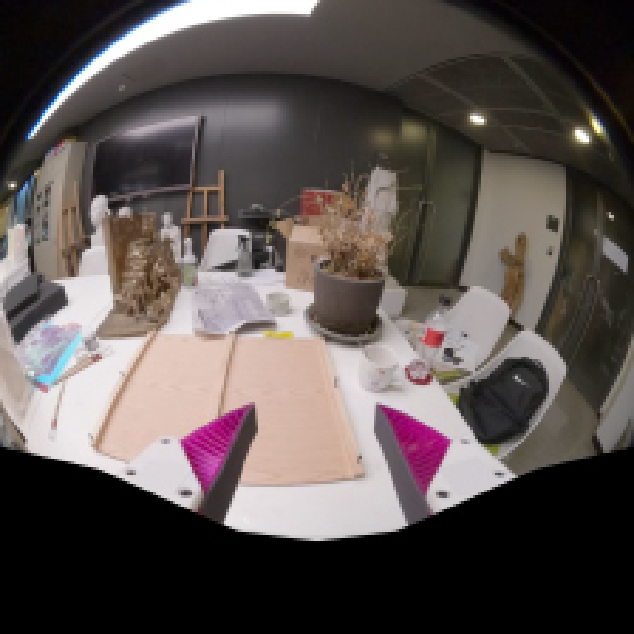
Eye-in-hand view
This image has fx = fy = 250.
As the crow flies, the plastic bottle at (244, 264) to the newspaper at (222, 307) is 13.5 inches.
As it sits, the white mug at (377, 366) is 3.5 inches tall.
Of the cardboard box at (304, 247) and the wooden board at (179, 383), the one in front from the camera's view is the wooden board.
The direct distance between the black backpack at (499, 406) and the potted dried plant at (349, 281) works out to 32.0 inches.
